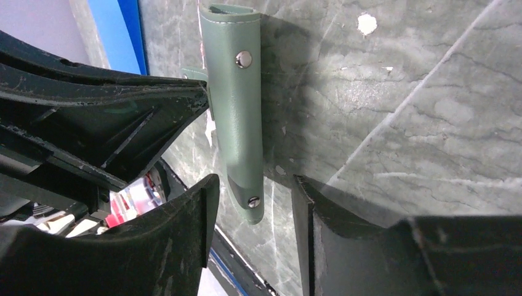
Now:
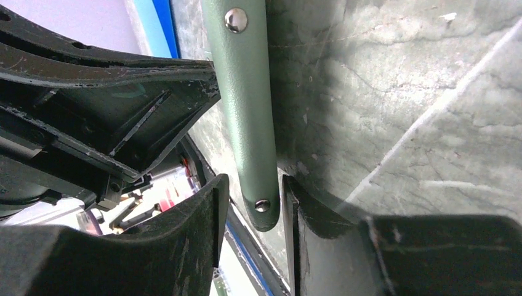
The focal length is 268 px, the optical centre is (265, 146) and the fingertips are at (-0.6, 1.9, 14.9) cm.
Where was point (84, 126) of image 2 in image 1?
[76, 141]
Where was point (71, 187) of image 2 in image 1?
[63, 200]
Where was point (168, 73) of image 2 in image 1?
[160, 91]
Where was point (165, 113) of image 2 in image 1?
[153, 127]
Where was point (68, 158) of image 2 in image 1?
[60, 172]
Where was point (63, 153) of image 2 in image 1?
[55, 168]
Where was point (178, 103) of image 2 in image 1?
[166, 118]
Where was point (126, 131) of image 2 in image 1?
[116, 144]
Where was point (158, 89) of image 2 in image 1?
[148, 105]
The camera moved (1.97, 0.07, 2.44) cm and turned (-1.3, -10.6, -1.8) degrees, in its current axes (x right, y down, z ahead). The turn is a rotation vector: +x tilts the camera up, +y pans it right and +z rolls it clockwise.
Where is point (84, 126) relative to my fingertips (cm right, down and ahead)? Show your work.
Same point in image 1: (76, 141)
Lens distortion: small
Corrected for the turn = (76, 141) rotated by (1.3, 10.6, 1.8) degrees = (143, 131)
Disparity in x = 143 - 84 = 59 px
Pixels from centre = 143 - 265 = -122 px
Depth = (focal length · move right - pixels from centre · move ahead) / disparity = (268 · 1.97 - (-122) · 2.44) / 59 = (527.96 - (-297.68)) / 59 = 825.64 / 59 = 14.0 cm
Right of the camera ≈ -9.6 cm
Down from the camera ≈ -1.1 cm
Offset = (right, down, depth) - fingertips = (-9.6, -1.1, 14.0) - (-0.6, 1.9, 14.9) = (-9.0, -3.0, -0.9) cm
Would the fingertips close on that exact spot? no
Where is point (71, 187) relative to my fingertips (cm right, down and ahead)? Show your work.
Same point in image 1: (63, 200)
Lens distortion: small
Corrected for the turn = (63, 200) rotated by (1.3, 10.6, 1.8) degrees = (131, 183)
Disparity in x = 131 - 71 = 60 px
Pixels from centre = 131 - 265 = -134 px
Depth = (focal length · move right - pixels from centre · move ahead) / disparity = (268 · 1.97 - (-134) · 2.44) / 60 = (527.96 - (-326.96)) / 60 = 854.92 / 60 = 14.2 cm
Right of the camera ≈ -10.5 cm
Down from the camera ≈ 2.2 cm
Offset = (right, down, depth) - fingertips = (-10.5, 2.2, 14.2) - (-0.6, 1.9, 14.9) = (-9.9, 0.3, -0.7) cm
Would the fingertips close on that exact spot? no
